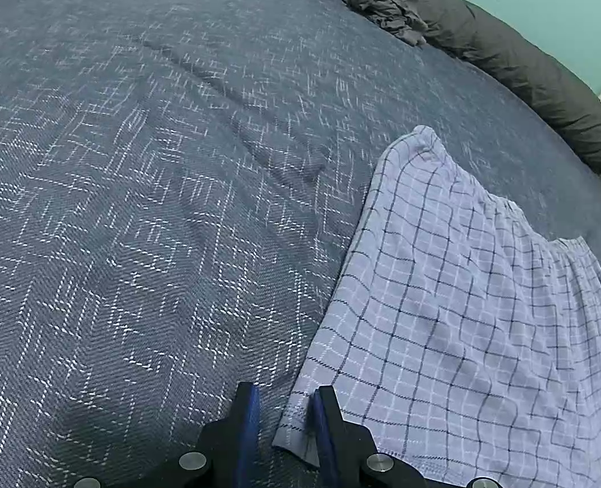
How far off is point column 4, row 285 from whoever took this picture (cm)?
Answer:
9.0 cm.
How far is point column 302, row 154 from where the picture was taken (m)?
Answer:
0.193 m or so.
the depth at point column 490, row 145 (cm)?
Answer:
38.3 cm or so.
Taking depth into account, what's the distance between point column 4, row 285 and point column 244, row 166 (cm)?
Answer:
They're about 12.0 cm apart.
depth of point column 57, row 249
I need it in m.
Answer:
Roughly 0.106 m.
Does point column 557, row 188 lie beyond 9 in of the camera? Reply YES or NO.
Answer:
YES.
